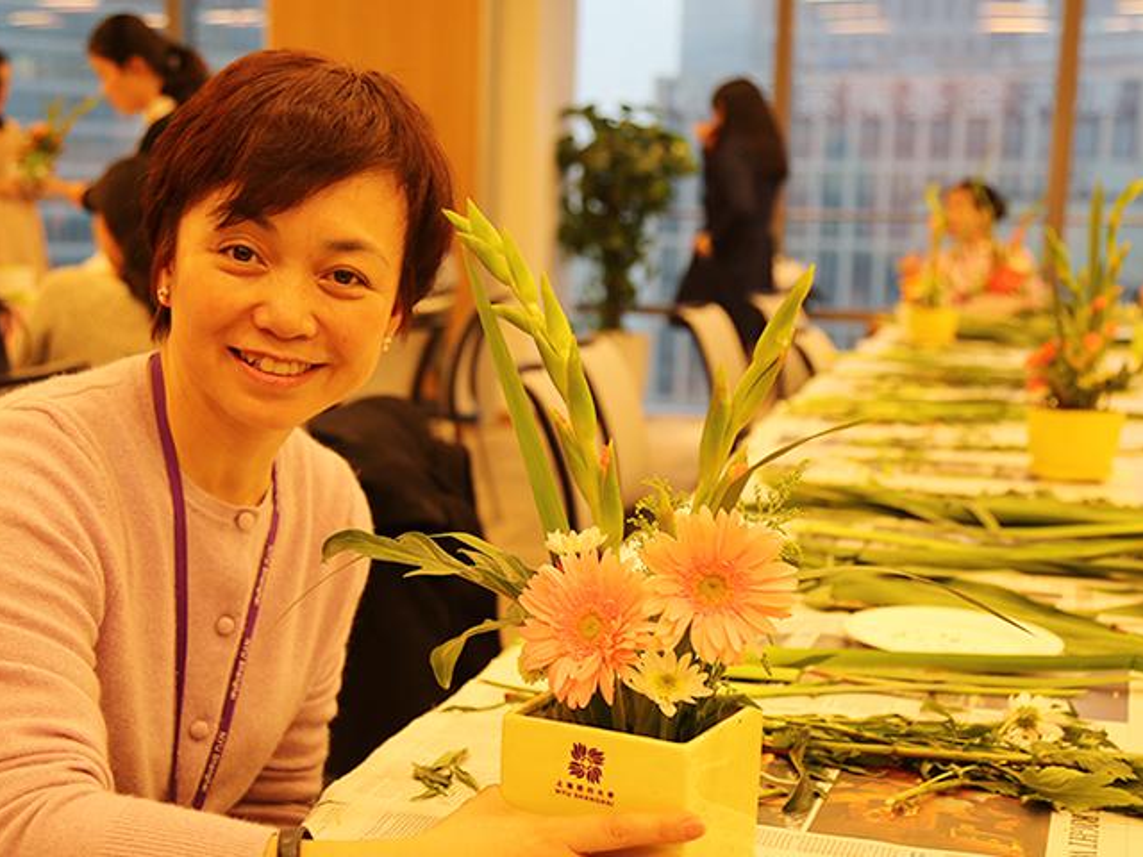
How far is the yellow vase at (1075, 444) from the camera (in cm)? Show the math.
Edge pixels: (1027, 444), (1120, 444)
Actual size ≈ 15.1 cm
Size in the image = 1120 − 1027 = 93 px
Focal length ≈ 1560 px
Depth = focal length × actual size ÷ size in the image = 1560 × 15.1 ÷ 93 = 253.3 cm
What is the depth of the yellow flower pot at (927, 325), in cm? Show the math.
Edge pixels: (902, 325), (958, 325)
Actual size ≈ 17.1 cm
Size in the image = 958 − 902 = 56 px
Depth = focal length × actual size ÷ size in the image = 1560 × 17.1 ÷ 56 = 476.4 cm
